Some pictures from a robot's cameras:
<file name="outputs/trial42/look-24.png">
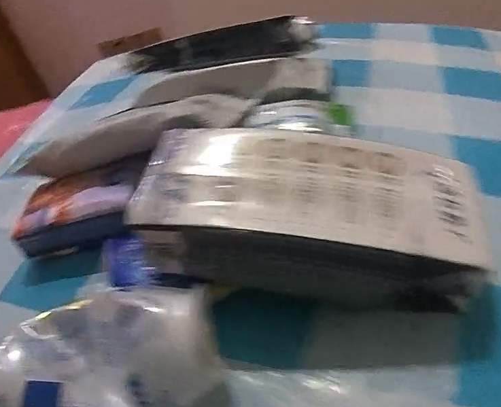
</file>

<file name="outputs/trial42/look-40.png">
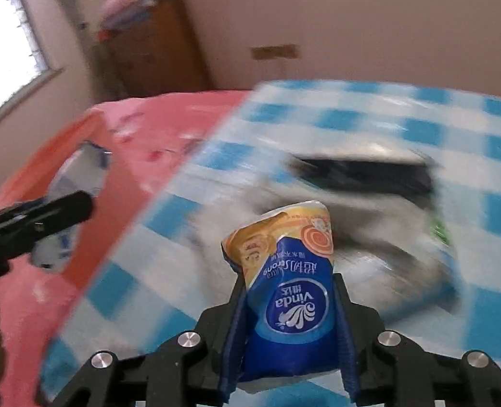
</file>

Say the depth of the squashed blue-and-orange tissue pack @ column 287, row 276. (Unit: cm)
10.8 cm
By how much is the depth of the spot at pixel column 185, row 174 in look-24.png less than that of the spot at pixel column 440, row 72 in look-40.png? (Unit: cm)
94.7 cm
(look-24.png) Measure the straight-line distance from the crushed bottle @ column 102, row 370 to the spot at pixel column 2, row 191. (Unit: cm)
24.1 cm
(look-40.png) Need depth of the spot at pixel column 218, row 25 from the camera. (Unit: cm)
174.6 cm
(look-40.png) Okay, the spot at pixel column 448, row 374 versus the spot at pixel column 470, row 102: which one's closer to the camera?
the spot at pixel column 448, row 374
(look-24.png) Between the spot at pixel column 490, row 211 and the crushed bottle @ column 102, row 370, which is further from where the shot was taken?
the spot at pixel column 490, row 211
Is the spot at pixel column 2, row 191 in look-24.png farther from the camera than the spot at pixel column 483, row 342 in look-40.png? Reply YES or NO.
YES
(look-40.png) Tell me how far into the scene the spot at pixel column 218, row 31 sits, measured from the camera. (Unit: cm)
178.7 cm
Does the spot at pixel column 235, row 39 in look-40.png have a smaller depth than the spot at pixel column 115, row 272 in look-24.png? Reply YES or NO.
NO
